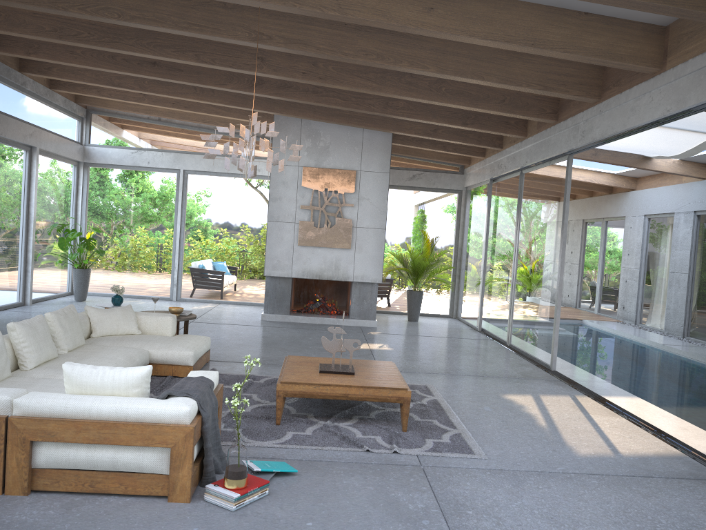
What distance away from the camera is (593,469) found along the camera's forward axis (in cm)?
426

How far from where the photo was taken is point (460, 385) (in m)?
6.58

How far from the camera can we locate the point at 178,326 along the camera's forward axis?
706 centimetres

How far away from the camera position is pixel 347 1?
5.16m

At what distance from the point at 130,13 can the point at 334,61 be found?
2.41 meters

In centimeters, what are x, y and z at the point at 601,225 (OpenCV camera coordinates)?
(642, -102, 1579)

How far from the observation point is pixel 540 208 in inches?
336

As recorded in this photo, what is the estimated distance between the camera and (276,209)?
34.3 feet

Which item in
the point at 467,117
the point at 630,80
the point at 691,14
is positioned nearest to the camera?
the point at 691,14

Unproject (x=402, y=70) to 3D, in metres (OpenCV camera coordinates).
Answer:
(0.53, -2.06, 6.48)

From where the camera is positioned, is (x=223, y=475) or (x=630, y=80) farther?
(x=630, y=80)

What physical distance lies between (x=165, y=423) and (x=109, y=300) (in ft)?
30.5

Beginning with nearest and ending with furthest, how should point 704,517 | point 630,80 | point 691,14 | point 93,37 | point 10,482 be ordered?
1. point 10,482
2. point 704,517
3. point 691,14
4. point 630,80
5. point 93,37

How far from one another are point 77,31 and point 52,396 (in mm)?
5578

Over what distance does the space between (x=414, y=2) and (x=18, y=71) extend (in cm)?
727

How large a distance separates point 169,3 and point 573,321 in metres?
11.3

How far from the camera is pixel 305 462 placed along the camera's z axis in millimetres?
4023

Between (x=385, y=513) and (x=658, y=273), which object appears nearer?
(x=385, y=513)

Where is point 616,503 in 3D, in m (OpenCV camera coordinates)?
(1.59, 1.44, 3.69)

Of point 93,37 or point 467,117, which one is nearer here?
point 93,37

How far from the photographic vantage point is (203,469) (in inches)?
143

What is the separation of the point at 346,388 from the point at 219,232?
8.44m

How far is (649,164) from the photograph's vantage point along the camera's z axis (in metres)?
11.6
